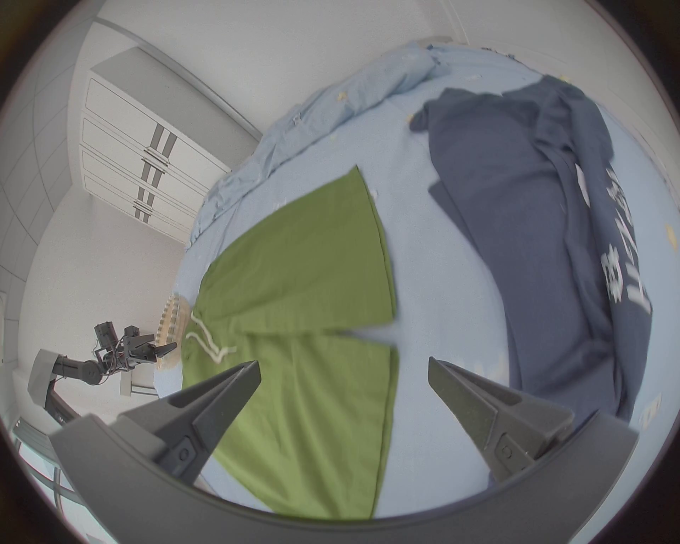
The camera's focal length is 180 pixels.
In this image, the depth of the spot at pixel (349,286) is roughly 7 inches.
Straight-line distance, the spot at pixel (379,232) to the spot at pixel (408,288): 3 inches.
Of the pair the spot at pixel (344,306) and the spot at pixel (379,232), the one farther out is the spot at pixel (379,232).
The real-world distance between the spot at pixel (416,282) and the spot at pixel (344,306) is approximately 3 inches.
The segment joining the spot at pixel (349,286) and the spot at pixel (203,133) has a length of 61 inches.
